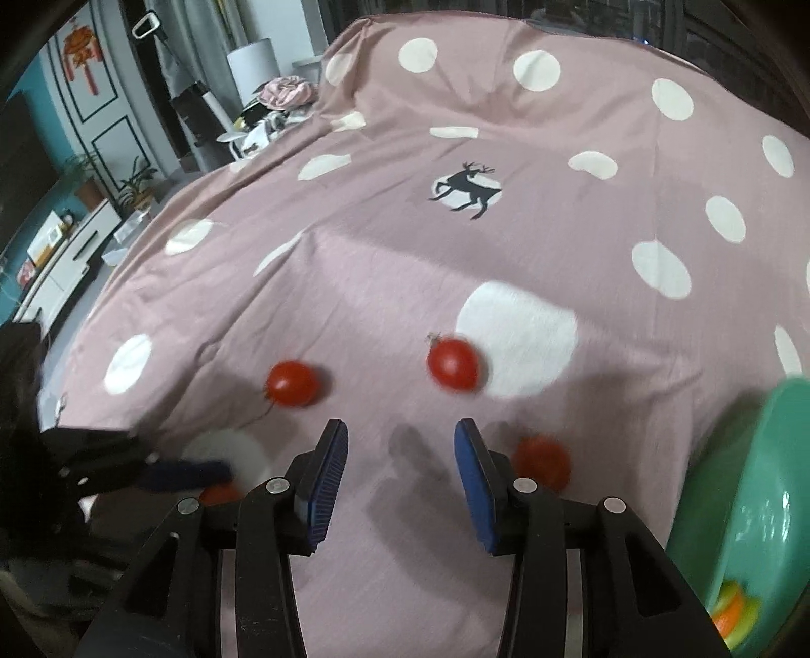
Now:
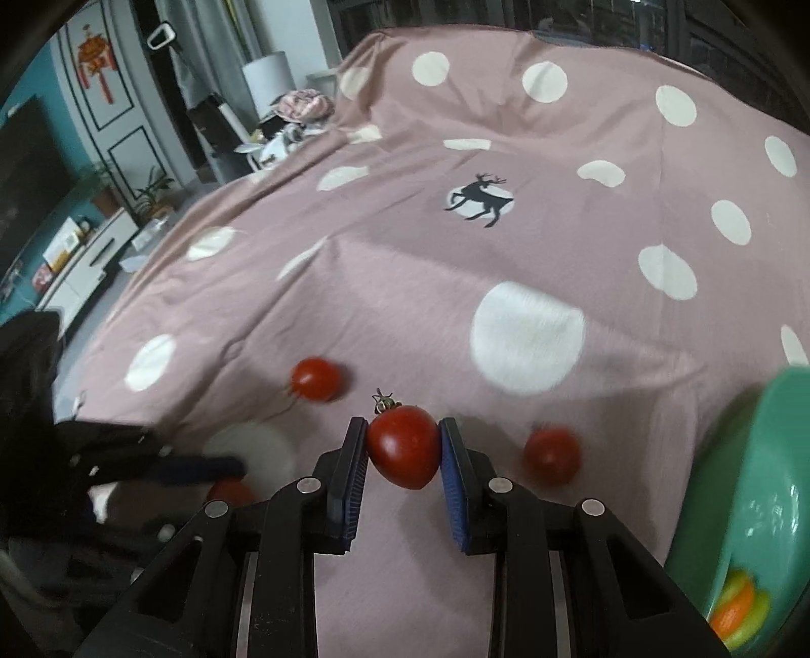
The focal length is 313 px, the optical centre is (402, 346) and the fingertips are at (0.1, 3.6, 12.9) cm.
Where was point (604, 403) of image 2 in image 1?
[596, 407]
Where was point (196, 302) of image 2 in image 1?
[173, 299]
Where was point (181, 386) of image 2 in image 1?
[158, 389]
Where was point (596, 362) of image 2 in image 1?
[589, 364]
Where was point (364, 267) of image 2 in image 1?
[344, 262]
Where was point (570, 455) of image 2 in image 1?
[561, 463]
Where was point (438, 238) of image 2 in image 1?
[422, 231]
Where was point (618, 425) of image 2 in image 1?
[611, 430]
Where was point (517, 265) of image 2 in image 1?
[504, 260]
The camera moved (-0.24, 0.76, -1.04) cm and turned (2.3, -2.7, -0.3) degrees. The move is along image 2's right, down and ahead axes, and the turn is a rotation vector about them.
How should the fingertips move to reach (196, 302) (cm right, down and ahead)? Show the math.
In image 1: (173, 299)
Lens distortion: too large to triangulate
Depth by eye: about 27.0 cm
Right of the camera: about -21.3 cm
Down from the camera: about -4.5 cm
Offset = (right, down, depth) - fingertips = (-21.3, -4.5, 27.0) - (0.1, 3.6, 12.9) = (-21.4, -8.1, 14.1) cm
Is that point where the fingertips would close? no
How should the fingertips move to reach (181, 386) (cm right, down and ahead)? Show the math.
In image 1: (158, 389)
Lens distortion: too large to triangulate
Depth by eye: about 17.2 cm
Right of the camera: about -14.9 cm
Down from the camera: about 2.7 cm
Offset = (right, down, depth) - fingertips = (-14.9, 2.7, 17.2) - (0.1, 3.6, 12.9) = (-15.0, -0.9, 4.3) cm
Is that point where the fingertips would close? no
